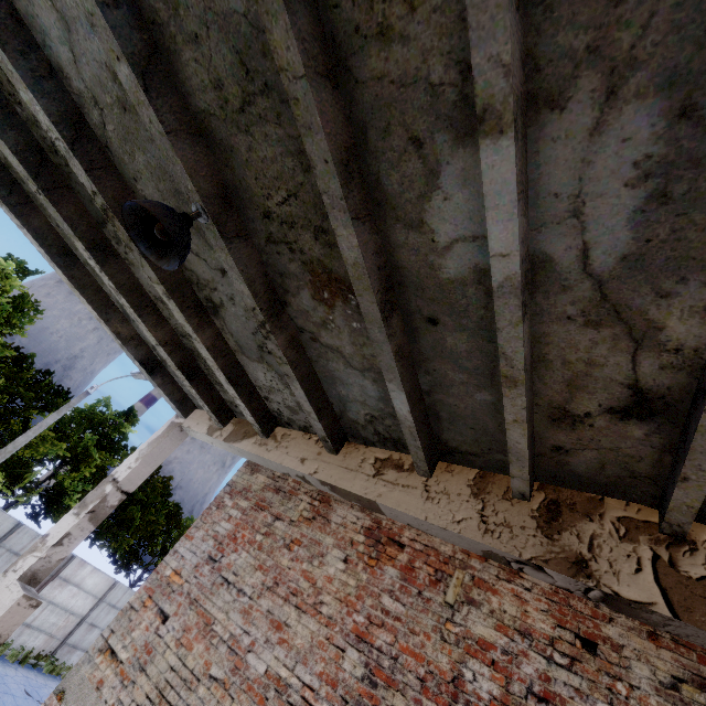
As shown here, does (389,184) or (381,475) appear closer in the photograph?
(389,184)

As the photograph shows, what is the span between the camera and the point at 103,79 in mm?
2816

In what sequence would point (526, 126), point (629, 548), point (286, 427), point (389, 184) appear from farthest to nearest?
point (286, 427) → point (629, 548) → point (389, 184) → point (526, 126)

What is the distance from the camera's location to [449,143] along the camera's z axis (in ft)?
6.72

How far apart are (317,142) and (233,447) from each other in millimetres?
4635

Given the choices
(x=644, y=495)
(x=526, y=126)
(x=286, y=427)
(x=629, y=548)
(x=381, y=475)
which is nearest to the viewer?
(x=526, y=126)

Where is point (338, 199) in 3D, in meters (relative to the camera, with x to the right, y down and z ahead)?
(-0.10, -0.99, 2.26)

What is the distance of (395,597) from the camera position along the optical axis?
3824 millimetres

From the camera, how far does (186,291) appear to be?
4.07m

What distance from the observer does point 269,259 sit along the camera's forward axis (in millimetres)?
3283

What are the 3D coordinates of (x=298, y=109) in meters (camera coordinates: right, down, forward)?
(-0.31, -1.39, 2.01)

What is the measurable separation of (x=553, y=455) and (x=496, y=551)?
1023 millimetres

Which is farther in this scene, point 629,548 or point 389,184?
point 629,548

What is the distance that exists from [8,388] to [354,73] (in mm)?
21584

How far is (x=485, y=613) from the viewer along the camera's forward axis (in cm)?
347

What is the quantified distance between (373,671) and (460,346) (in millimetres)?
3220

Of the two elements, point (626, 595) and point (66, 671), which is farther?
point (66, 671)

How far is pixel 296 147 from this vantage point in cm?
247

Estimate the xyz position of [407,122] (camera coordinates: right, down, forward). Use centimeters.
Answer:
(32, -135, 207)

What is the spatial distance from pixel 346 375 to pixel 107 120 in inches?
125

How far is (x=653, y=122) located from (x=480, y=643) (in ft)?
13.6

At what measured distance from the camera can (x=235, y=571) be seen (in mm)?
4609

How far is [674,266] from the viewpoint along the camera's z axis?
1951mm
